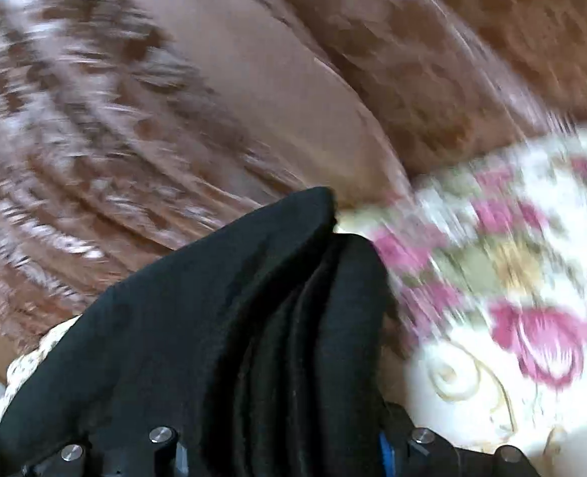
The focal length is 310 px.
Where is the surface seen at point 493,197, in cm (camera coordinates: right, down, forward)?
(17.7, -4.4, 23.4)

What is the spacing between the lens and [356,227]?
0.291 metres

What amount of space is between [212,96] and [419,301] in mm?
321

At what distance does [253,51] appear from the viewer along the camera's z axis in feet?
0.752

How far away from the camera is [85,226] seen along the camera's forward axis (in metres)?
0.408

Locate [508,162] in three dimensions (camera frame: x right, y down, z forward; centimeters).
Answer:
(23.4, -9.5, 27.5)

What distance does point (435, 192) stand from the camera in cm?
28.3

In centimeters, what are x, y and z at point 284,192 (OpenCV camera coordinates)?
(-1.2, -6.0, 40.2)

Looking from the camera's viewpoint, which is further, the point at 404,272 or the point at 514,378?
the point at 404,272

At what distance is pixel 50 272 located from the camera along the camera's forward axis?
0.503 meters

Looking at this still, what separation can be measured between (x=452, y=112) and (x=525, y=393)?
283 millimetres

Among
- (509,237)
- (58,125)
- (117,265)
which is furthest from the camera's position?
(117,265)

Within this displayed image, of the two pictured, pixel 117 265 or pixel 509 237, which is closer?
pixel 509 237

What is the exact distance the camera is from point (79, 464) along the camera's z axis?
0.051 meters

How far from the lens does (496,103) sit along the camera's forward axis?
272 millimetres

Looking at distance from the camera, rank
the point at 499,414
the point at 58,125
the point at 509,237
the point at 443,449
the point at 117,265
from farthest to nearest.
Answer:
the point at 117,265 → the point at 58,125 → the point at 509,237 → the point at 499,414 → the point at 443,449

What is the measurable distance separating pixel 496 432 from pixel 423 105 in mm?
300

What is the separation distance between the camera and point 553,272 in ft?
0.499

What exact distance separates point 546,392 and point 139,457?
0.581 ft

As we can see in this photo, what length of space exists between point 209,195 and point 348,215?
157 millimetres

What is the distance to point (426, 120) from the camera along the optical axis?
299mm

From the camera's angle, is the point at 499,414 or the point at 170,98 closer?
the point at 499,414

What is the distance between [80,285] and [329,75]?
0.580m
